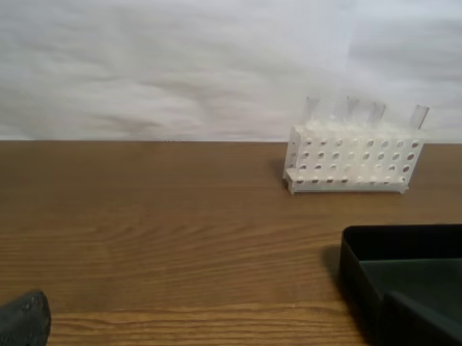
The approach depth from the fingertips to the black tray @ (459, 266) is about 23.8 cm.
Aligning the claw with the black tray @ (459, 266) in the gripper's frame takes 26.0 cm to the right and 16.8 cm down.
